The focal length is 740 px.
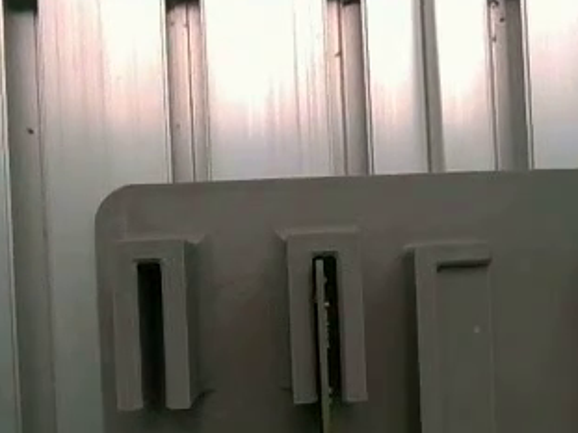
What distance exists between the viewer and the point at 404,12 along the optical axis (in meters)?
0.19

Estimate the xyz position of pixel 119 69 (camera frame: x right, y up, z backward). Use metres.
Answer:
(-0.041, 0.036, -0.185)

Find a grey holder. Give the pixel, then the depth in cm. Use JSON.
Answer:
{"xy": [290, 318], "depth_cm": 15.3}

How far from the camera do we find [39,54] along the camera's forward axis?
0.609 ft

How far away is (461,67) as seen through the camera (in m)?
0.19

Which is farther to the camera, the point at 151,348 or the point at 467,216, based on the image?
the point at 467,216

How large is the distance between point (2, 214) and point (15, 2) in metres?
0.05

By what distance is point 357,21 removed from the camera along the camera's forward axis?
18.9cm

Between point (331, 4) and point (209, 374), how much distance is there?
97 millimetres

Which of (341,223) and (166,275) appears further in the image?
(341,223)

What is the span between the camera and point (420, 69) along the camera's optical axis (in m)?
0.19

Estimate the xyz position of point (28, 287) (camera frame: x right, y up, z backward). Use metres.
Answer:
(-0.064, -0.018, -0.180)

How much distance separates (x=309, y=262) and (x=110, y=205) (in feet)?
0.17

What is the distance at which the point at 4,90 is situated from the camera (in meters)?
0.18

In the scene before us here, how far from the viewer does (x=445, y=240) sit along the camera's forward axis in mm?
173

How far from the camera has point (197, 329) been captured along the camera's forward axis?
163 mm

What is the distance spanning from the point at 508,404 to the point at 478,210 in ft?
0.15
